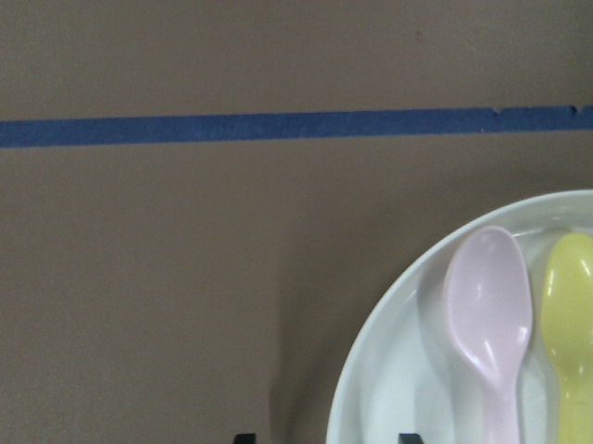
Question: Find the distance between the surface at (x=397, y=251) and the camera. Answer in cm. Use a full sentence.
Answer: The camera sees the surface at (x=397, y=251) at a depth of 17.2 cm.

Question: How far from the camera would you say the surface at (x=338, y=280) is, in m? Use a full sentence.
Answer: Relative to the camera, the surface at (x=338, y=280) sits at a depth of 0.172 m.

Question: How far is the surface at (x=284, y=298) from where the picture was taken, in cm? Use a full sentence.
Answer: The surface at (x=284, y=298) is at a depth of 17.0 cm.

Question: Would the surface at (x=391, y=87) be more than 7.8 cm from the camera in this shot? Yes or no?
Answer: Yes

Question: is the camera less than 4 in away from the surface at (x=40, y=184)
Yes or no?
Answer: No

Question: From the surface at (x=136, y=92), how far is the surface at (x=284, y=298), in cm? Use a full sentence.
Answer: In the real scene, the surface at (x=136, y=92) and the surface at (x=284, y=298) are separated by 9.3 cm, point to point.

